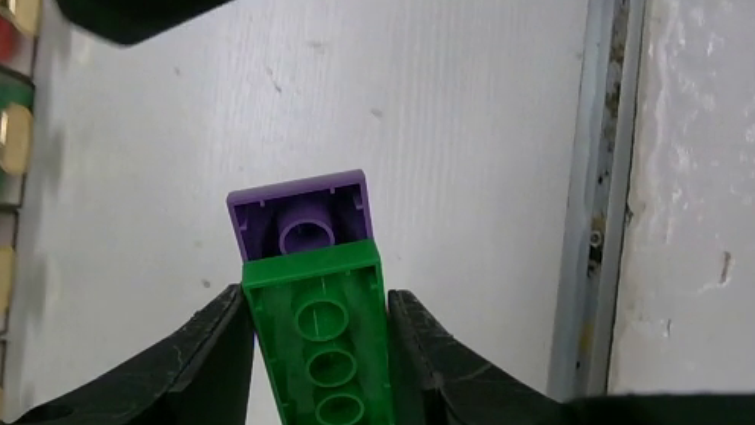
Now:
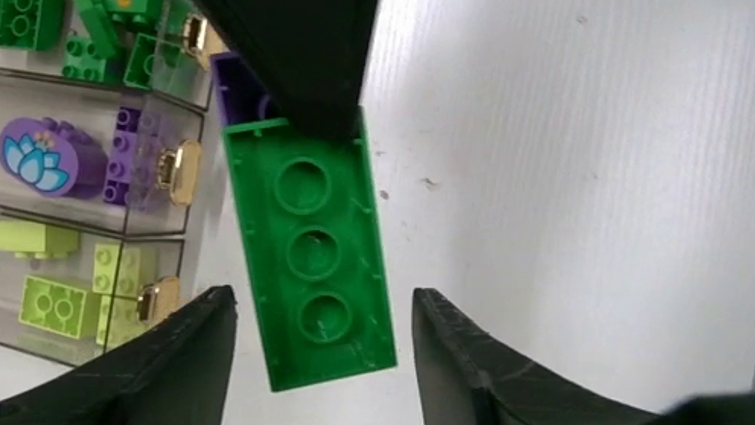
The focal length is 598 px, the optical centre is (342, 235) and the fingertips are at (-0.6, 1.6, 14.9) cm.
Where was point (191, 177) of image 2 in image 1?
[3, 283]
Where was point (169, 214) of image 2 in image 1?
out of view
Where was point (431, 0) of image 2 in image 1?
[238, 95]
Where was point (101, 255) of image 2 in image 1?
out of view
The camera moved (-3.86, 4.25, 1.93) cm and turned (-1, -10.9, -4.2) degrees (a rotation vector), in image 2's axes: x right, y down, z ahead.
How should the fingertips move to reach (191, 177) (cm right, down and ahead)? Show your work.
Match in image 1: (3, 283)
Lens distortion: small
Corrected for the turn = (3, 283) rotated by (1, 10.9, 4.2) degrees = (138, 250)
Parallax in y = 250 − 177 = 73 px
Pixels from centre = 250 − 235 = 15 px
Depth = (focal length × move down − pixels from centre × move ahead) ÷ parallax = (598 × 4.25 − 15 × 1.93) ÷ 73 = (2541.5 − 28.95) ÷ 73 = 2512.55 ÷ 73 = 34.4 cm
Right of the camera = (x − centre x) × depth ÷ focal length = (191 − 342) × 34.4 ÷ 598 = -8.7 cm
Down from the camera = (y − centre y) × depth ÷ focal length = (177 − 235) × 34.4 ÷ 598 = -3.3 cm
From the fingertips = (right, down, depth) − fingertips = (-8.7, -3.3, 34.4) − (-0.6, 1.6, 14.9) = (-8.1, -4.9, 19.5) cm
Between the fingers? no
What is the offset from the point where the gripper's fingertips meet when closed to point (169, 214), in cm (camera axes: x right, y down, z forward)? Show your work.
Match in image 1: out of view, so can't triangulate
Depth ≈ 36.0 cm
Right of the camera = (x − centre x) × depth ÷ focal length = (169 − 342) × 36.0 ÷ 598 = -10.4 cm
Down from the camera = (y − centre y) × depth ÷ focal length = (214 − 235) × 36.0 ÷ 598 = -1.3 cm
From the fingertips = (right, down, depth) − fingertips = (-10.4, -1.3, 36.0) − (-0.6, 1.6, 14.9) = (-9.8, -2.9, 21.1) cm
Between the fingers? no
